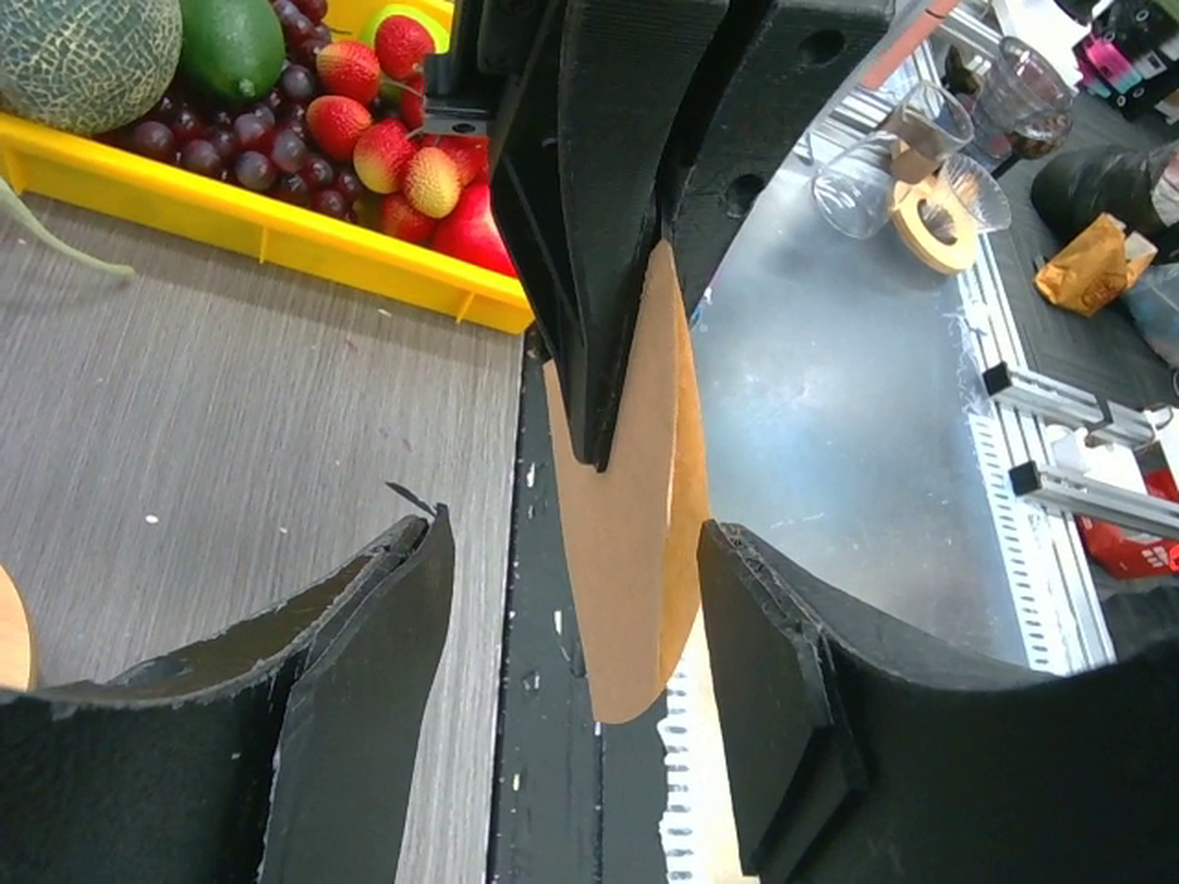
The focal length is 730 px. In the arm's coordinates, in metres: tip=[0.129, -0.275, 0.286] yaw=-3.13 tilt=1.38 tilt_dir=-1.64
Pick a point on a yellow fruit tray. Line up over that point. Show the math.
Yellow fruit tray: pixel (76, 170)
Where the gripper would land: (365, 710)
Gap right in the picture ≈ -0.191 m
Gap up in the picture ≈ 0.249 m
Picture right, in the arm's axes = (cos(yaw), sin(yaw)) = (cos(-3.13), sin(-3.13)) = (-1.000, -0.012)
Picture up, in the arm's axes = (-sin(yaw), cos(yaw)) = (0.012, -1.000)
Move = gap right × picture right + gap up × picture up = -0.191 × (-1.000, -0.012) + 0.249 × (0.012, -1.000) = (0.194, -0.247) m
Goal = tip + move = (0.129, -0.275) + (0.194, -0.247) = (0.323, -0.522) m
Length of the move = √(0.194² + (-0.247)²) = 0.314 m
Lined up to begin with (within 0.02 m)? 0.314 ≥ 0.02, so no
